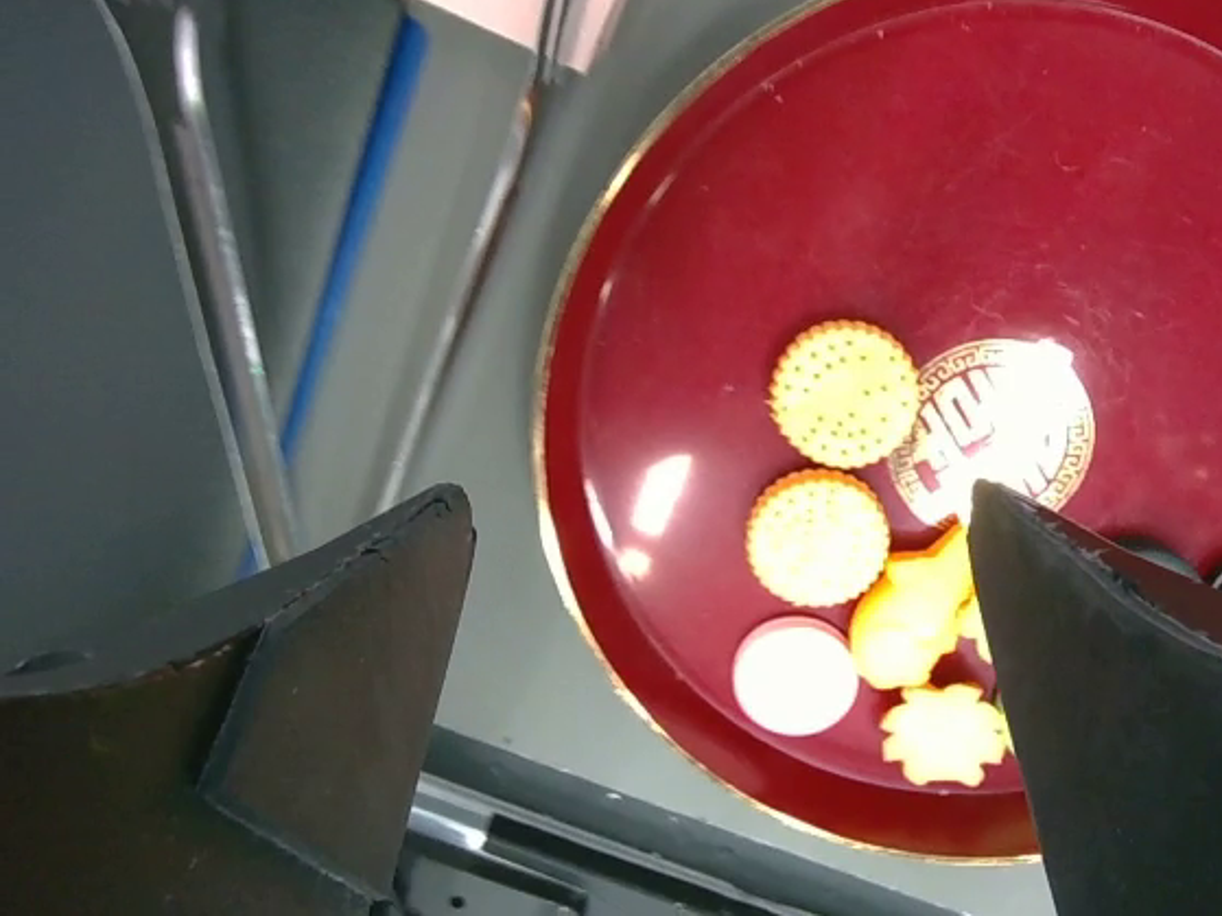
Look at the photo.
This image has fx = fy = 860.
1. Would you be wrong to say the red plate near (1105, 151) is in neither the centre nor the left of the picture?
no
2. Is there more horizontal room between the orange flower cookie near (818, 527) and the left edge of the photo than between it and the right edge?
yes
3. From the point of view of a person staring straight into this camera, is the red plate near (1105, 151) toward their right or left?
left
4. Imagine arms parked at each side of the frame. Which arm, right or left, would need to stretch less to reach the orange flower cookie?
right
